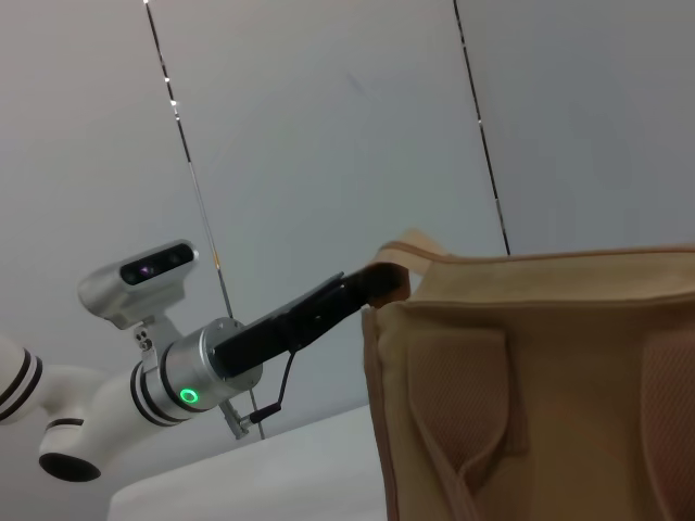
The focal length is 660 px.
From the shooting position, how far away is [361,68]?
0.847 meters

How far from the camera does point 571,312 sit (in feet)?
0.955

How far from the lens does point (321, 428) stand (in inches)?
32.31

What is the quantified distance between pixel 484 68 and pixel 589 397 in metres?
0.641

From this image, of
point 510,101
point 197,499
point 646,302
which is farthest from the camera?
point 510,101

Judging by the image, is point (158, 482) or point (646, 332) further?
point (158, 482)

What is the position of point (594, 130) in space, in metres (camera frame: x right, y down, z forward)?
(0.256, -0.140, 0.707)

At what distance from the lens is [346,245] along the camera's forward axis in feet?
2.814

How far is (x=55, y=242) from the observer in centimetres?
77.7

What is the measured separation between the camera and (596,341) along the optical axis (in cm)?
28.9

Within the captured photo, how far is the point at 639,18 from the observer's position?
2.042 ft

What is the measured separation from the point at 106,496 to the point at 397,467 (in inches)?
23.20

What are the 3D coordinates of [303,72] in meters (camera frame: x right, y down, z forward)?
(-0.065, -0.239, 0.830)

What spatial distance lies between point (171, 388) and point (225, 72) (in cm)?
46.6

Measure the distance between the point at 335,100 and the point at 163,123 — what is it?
21.4 cm

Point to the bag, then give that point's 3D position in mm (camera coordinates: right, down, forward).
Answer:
[543,380], at (89, 56, 311)

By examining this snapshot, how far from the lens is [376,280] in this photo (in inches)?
16.66

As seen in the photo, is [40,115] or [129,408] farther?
[40,115]
